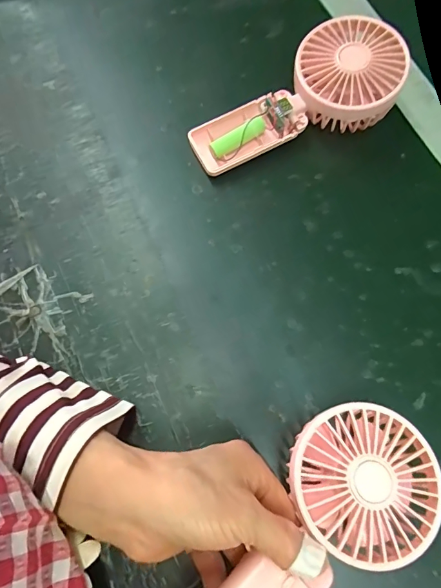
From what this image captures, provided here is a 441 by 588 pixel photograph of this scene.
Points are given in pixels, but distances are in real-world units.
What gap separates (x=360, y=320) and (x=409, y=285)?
0.050 m

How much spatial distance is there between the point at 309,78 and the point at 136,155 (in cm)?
15.4

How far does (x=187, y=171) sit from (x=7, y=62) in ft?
0.648

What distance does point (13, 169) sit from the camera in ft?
1.144

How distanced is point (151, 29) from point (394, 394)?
385mm

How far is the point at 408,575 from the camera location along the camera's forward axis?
0.887 feet

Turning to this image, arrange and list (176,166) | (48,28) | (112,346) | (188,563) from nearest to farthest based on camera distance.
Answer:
(188,563), (112,346), (176,166), (48,28)

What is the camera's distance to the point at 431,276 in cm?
32.6

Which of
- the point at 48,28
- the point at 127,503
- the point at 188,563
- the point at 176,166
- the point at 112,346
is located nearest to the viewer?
the point at 127,503

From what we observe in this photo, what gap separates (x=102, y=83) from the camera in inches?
14.55

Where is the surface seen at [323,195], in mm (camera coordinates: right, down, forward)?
(86, -82, 347)

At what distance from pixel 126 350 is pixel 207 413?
0.075 m

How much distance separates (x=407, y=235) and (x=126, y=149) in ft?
0.801

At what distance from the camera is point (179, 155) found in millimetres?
351

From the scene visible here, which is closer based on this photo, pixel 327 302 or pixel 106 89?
pixel 327 302

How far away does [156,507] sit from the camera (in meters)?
0.203

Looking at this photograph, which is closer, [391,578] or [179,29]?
[391,578]

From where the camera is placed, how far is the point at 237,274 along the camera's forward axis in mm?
323

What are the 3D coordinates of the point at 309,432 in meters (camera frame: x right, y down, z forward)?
(0.054, 0.085, 0.253)

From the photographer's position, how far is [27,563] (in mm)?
182

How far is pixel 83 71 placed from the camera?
374 mm

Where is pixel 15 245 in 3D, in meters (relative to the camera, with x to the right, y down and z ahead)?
(-0.162, -0.038, 0.328)
